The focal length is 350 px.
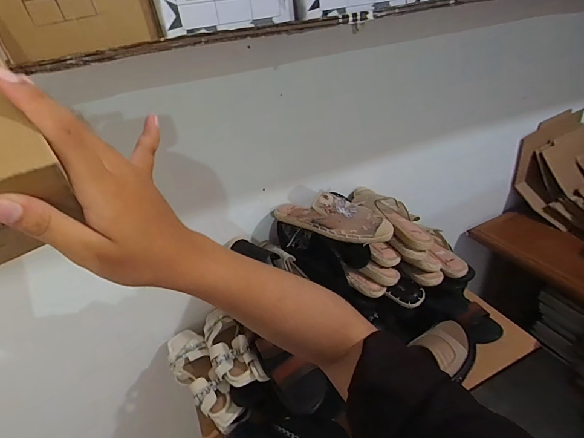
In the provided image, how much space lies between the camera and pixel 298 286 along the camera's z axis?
12.48 inches

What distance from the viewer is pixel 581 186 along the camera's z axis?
3.565ft

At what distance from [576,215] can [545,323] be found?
0.615m

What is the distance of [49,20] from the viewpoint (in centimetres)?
31.8

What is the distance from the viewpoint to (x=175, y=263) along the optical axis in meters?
0.238

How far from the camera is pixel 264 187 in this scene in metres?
0.824

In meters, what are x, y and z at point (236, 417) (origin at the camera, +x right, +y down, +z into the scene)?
(-0.115, 0.414, 0.724)

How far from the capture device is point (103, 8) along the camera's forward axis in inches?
13.03

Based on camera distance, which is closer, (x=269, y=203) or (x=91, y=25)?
(x=91, y=25)

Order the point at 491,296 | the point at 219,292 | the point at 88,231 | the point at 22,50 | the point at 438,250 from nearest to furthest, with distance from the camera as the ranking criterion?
the point at 88,231 < the point at 219,292 < the point at 22,50 < the point at 438,250 < the point at 491,296

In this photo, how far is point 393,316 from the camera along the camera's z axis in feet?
2.742

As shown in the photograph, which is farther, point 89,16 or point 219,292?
point 89,16

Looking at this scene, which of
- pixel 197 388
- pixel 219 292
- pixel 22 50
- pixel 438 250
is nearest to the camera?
pixel 219 292

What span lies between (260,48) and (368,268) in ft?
1.631

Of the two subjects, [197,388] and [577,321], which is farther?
[577,321]

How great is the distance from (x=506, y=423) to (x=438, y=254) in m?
0.616

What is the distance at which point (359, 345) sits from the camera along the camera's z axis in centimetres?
33.1

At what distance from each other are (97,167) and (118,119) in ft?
1.560

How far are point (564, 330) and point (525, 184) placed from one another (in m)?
0.596

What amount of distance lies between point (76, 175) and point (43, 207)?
0.024m

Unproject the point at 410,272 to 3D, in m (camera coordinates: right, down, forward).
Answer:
(0.264, 0.120, 0.775)

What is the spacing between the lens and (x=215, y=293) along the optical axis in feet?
0.869

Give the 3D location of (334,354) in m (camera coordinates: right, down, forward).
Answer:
(0.040, 0.128, 0.329)
